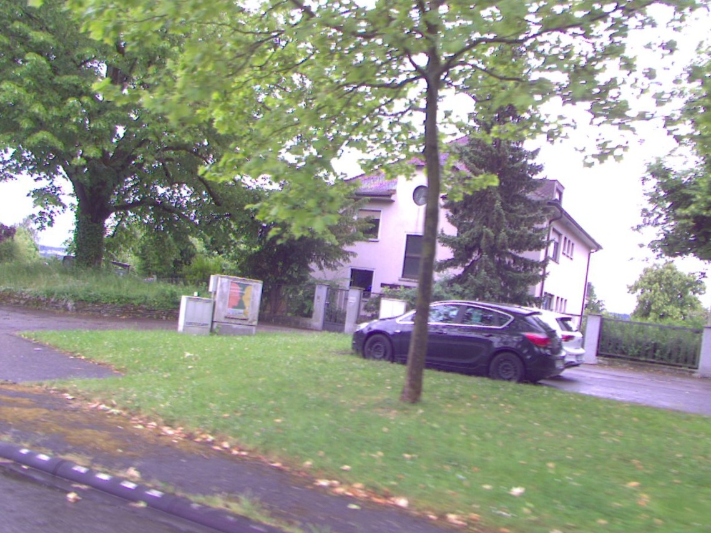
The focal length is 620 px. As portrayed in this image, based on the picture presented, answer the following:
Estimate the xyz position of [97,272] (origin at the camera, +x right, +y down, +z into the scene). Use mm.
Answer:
(-9212, 269, 22984)

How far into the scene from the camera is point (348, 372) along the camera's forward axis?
993 centimetres

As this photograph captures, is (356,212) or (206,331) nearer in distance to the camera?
(206,331)

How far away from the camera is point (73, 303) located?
18.9m

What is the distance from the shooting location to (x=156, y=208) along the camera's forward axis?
85.7 ft

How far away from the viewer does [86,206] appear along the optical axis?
24.7 meters

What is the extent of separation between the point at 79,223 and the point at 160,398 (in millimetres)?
20061

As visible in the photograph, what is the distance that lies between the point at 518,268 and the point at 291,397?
1801 centimetres

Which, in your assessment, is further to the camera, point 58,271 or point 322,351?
point 58,271

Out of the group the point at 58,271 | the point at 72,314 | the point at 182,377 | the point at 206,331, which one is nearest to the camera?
the point at 182,377

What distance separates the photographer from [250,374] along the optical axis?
9.44 m

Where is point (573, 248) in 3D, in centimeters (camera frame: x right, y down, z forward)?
(1217, -98, 3365)

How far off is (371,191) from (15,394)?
2590cm

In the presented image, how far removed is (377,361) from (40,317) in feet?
34.0

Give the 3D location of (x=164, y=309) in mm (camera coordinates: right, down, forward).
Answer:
(-5791, 1309, 19246)

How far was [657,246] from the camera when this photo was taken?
20.8 m

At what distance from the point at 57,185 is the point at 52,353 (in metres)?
8.09

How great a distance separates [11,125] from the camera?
17573mm

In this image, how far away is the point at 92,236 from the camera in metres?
25.3

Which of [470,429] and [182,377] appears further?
[182,377]

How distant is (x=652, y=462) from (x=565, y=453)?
853mm

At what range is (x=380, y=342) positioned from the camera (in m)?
12.2

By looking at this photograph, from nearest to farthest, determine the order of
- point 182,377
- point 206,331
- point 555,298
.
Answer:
point 182,377
point 206,331
point 555,298
